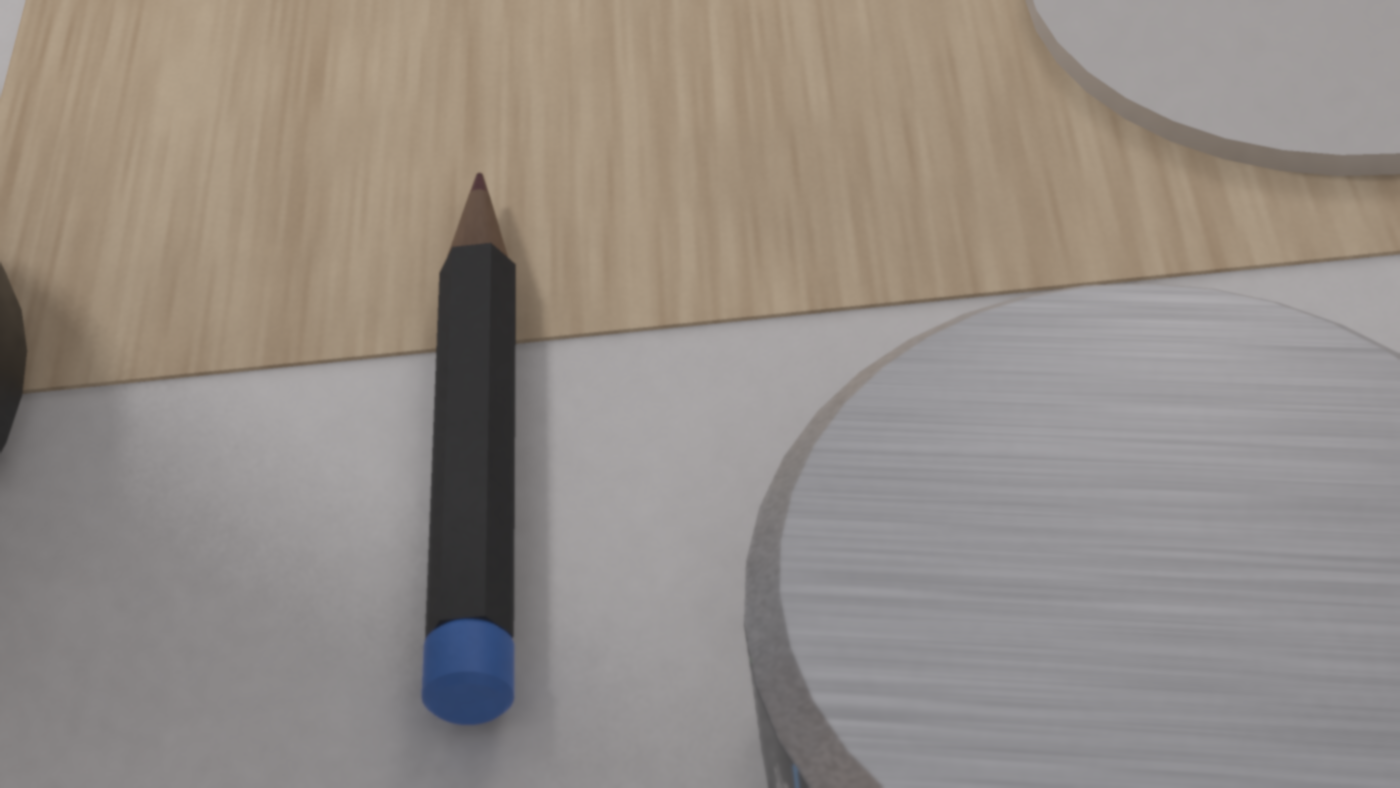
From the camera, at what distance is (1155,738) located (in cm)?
20.1

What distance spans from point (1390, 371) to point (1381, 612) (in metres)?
0.032

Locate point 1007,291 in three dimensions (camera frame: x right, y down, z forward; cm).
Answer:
(4.2, -1.4, 28.8)

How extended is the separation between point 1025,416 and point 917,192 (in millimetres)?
80

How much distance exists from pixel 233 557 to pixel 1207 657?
0.418 feet

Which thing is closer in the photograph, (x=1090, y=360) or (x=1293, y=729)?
(x=1293, y=729)

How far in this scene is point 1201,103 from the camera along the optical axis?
11.91 inches

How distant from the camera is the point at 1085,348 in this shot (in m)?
0.234

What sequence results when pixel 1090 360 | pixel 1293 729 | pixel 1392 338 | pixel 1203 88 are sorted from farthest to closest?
pixel 1203 88 → pixel 1392 338 → pixel 1090 360 → pixel 1293 729

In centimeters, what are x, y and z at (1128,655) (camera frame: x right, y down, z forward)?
(4.2, 2.6, 20.7)

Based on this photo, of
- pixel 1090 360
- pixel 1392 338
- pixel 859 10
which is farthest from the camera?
pixel 859 10

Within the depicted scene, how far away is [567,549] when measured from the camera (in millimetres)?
267

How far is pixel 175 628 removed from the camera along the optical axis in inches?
10.41

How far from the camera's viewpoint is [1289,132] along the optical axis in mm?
297

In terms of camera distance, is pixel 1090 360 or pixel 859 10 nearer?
pixel 1090 360

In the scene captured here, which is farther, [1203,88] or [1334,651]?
[1203,88]

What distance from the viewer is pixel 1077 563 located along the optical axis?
0.215 metres

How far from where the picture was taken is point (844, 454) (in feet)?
0.746

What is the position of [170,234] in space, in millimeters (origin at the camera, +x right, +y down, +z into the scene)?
(-78, -24, 311)

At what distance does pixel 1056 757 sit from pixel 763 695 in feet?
0.100

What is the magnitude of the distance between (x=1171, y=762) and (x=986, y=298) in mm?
101

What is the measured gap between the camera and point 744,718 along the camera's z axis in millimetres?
248

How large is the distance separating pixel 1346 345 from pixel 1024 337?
0.035 metres
